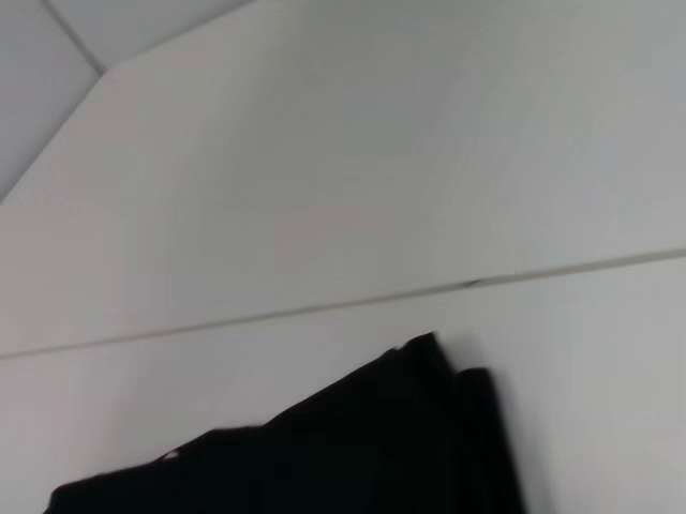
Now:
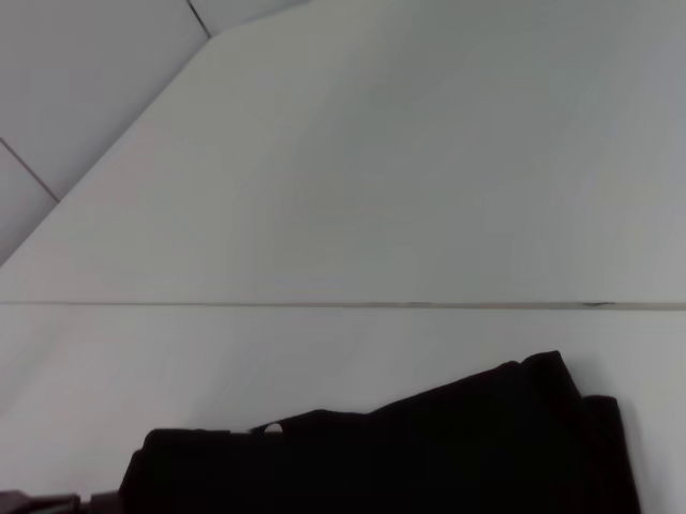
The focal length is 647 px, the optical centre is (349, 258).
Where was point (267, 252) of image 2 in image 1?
[165, 277]
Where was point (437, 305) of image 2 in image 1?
[329, 306]
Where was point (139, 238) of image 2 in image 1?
[39, 282]
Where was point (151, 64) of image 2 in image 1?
[44, 106]
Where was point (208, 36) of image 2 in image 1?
[99, 73]
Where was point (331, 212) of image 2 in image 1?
[226, 229]
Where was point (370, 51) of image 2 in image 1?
[258, 69]
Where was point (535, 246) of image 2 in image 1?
[416, 236]
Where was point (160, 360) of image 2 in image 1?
[61, 403]
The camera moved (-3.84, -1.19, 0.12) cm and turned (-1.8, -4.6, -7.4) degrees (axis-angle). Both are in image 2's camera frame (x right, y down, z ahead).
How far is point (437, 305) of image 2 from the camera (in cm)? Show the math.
In image 1: (329, 306)
Lens distortion: small
Corrected for the turn = (329, 306) rotated by (1.8, 4.6, 7.4) degrees = (376, 286)
Shift in x = 376 − 437 = -61 px
Pixels from centre = 376 − 349 = 27 px
Depth = (focal length × move right − pixels from centre × move ahead) ÷ shift = (647 × (-3.84) − 27 × 0.12) ÷ (-61) = (-2484.48 − 3.24) ÷ (-61) = -2487.72 ÷ (-61) = 40.8 cm
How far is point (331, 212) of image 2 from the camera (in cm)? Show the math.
In image 1: (226, 229)
Lens distortion: small
Corrected for the turn = (226, 229) rotated by (1.8, 4.6, 7.4) degrees = (285, 197)
Shift in x = 285 − 331 = -46 px
Pixels from centre = 285 − 349 = -64 px
Depth = (focal length × move right − pixels from centre × move ahead) ÷ shift = (647 × (-3.84) − (-64) × 0.12) ÷ (-46) = (-2484.48 − (-7.68)) ÷ (-46) = -2476.8 ÷ (-46) = 53.8 cm
